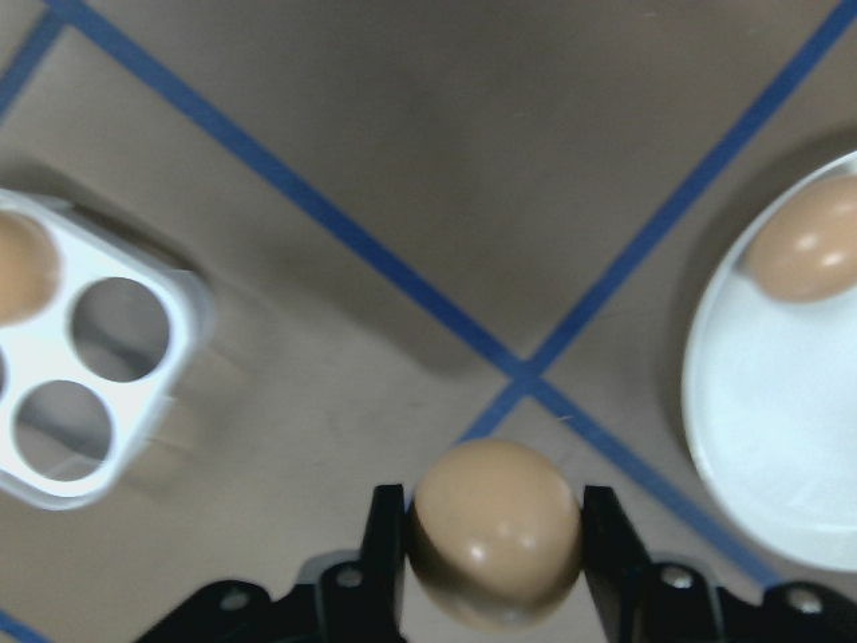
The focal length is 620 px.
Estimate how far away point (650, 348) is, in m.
0.270
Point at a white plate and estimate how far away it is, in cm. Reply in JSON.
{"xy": [769, 394], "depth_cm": 27.0}
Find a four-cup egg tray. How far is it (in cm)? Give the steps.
Location: (90, 367)
Edge pixels: (105, 229), (105, 492)
Size in the image = 492 - 229 = 263 px
Real size ~ 10.7 cm
Distance = focal length * real size / size in the image = 620 * 10.7 / 263 = 25.2 cm
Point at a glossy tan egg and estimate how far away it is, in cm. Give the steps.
Location: (28, 253)
Edge pixels: (29, 219), (29, 316)
Size in the image = 316 - 219 = 97 px
Real size ~ 3.6 cm
Distance = focal length * real size / size in the image = 620 * 3.6 / 97 = 23.0 cm
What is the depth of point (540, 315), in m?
0.265
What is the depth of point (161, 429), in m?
0.268
